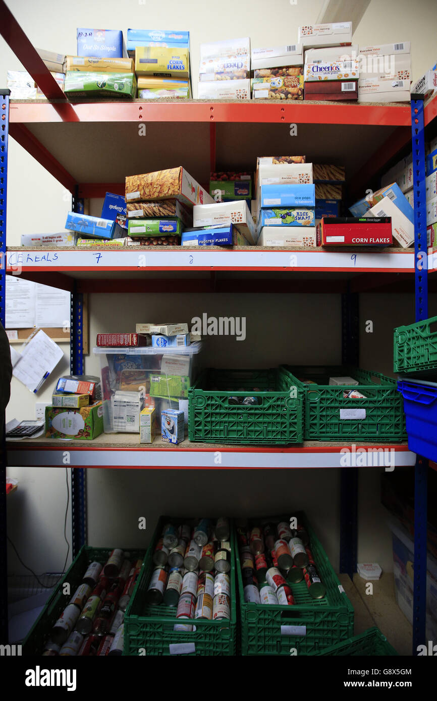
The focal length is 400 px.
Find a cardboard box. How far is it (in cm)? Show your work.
Position in the image: (166, 187)
Opposite edges: (125, 184), (212, 197)
Apparent size = sqrt((212 - 125)**2 + (197 - 184)**2) = 88 px
True size ~ 30.5 cm
Distance from the camera = focal length * true size / apparent size = 400 * 30.5 / 88 = 138.6 cm
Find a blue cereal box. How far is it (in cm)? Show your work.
Position in the image: (94, 226)
Opposite edges: (66, 219), (125, 234)
Apparent size = sqrt((125 - 66)**2 + (234 - 219)**2) = 61 px
True size ~ 22.0 cm
Distance from the camera = focal length * true size / apparent size = 400 * 22.0 / 61 = 144.3 cm
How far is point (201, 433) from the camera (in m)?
1.336
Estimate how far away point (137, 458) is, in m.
1.331
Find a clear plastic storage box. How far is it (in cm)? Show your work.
Position in the image: (145, 383)
Opposite edges: (102, 404), (201, 349)
Apparent size = sqrt((201 - 102)**2 + (404 - 349)**2) = 113 px
True size ~ 42.1 cm
Distance from the camera = focal length * true size / apparent size = 400 * 42.1 / 113 = 149.0 cm
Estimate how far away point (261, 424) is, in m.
1.321
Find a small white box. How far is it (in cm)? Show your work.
Position in the image: (226, 217)
Opposite edges: (193, 209), (255, 224)
Apparent size = sqrt((255 - 193)**2 + (224 - 209)**2) = 64 px
True size ~ 22.4 cm
Distance from the camera = focal length * true size / apparent size = 400 * 22.4 / 64 = 140.0 cm
